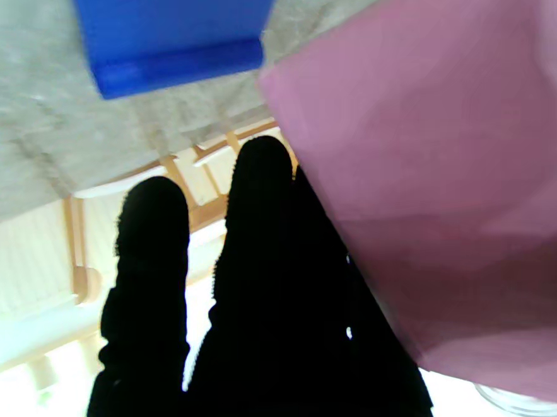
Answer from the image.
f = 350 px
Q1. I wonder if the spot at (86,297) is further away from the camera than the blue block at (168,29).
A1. Yes

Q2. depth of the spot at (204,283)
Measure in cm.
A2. Approximately 45.7 centimeters

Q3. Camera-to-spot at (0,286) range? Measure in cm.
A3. Approximately 46.0 centimeters

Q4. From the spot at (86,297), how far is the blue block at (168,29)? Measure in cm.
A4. Approximately 38.8 centimeters

